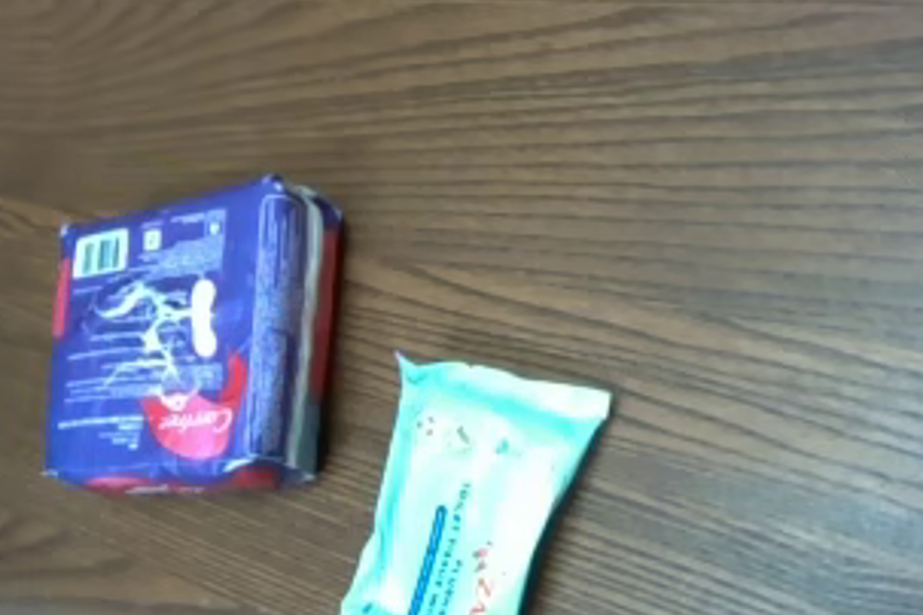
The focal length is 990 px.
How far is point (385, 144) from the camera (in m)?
0.446
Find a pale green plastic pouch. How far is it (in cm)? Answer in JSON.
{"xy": [495, 430], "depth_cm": 36.7}
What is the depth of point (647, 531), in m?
0.362
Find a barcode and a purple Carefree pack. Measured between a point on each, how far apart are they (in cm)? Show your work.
Barcode: pixel (102, 248), depth ≈ 43.5 cm
Purple Carefree pack: pixel (196, 278), depth ≈ 40.6 cm
Offset across the image ≈ 5.3 cm
Depth offset = 43.5 - 40.6 = 2.9 cm
Straight-line distance = √(offset across the image² + depth offset²) = √(5.3² + 2.9²) = 6.0 cm
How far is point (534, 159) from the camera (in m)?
0.409
